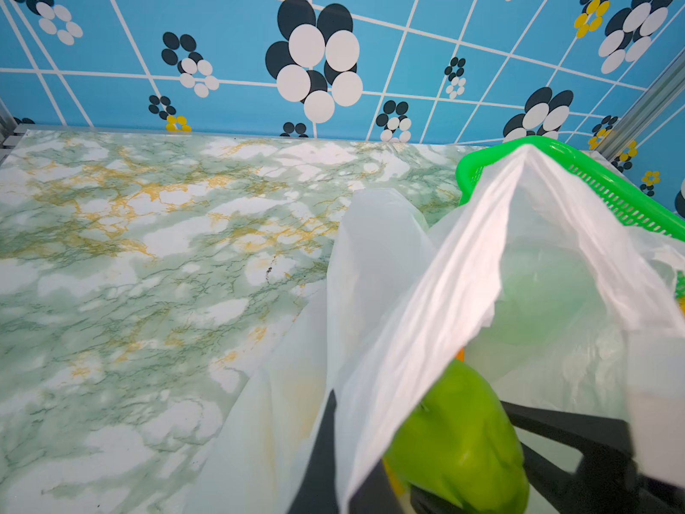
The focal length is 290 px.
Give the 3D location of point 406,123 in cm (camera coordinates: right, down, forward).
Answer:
(12.7, -24.6, 55.1)

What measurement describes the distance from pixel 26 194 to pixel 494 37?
69.9 centimetres

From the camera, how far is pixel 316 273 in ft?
1.14

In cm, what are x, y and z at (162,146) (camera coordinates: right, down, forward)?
(-26.9, -15.6, 42.2)

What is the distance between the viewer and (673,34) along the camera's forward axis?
512mm

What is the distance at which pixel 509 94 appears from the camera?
54.8 cm

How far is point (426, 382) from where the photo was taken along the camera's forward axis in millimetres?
72

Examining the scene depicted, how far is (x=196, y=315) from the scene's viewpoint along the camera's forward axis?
0.30 metres

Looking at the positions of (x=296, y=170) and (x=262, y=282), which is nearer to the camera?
(x=262, y=282)

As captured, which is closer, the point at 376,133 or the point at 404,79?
the point at 404,79

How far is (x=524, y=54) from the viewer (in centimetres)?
49.3

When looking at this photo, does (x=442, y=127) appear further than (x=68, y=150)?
Yes

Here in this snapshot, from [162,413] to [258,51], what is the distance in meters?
0.44

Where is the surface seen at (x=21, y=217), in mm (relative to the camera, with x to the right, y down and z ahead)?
(-358, -41, 320)

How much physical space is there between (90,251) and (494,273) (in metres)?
0.40

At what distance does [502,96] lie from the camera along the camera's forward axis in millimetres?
547

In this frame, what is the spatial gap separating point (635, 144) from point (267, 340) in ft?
2.93

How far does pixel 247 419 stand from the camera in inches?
9.97

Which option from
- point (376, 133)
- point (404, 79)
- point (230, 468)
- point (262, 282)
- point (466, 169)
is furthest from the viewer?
point (376, 133)

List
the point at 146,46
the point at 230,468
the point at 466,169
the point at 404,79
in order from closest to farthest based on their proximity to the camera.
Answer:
the point at 230,468 → the point at 466,169 → the point at 146,46 → the point at 404,79

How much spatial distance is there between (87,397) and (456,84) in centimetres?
64.0

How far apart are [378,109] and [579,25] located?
14.42 inches

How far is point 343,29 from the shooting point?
41.4 cm
